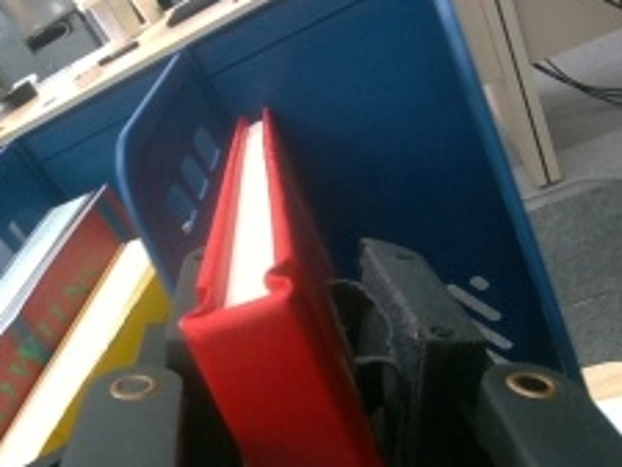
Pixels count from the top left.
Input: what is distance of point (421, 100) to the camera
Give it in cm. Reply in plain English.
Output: Relative to the camera, point (421, 100) sits at a depth of 21.4 cm.
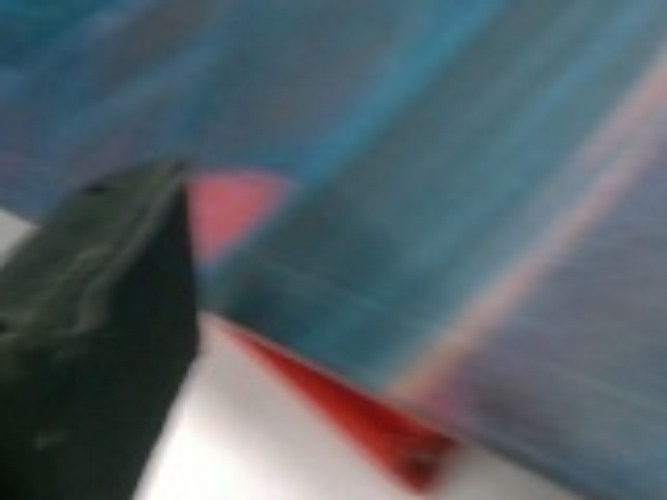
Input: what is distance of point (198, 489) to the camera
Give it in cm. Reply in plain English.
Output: Relative to the camera, point (198, 489) sits at a depth of 15.5 cm.
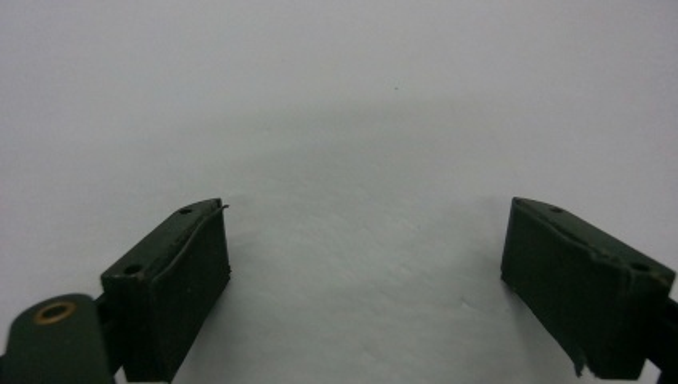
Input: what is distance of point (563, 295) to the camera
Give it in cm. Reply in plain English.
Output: Relative to the camera, point (563, 295) sits at a depth of 7.0 cm.
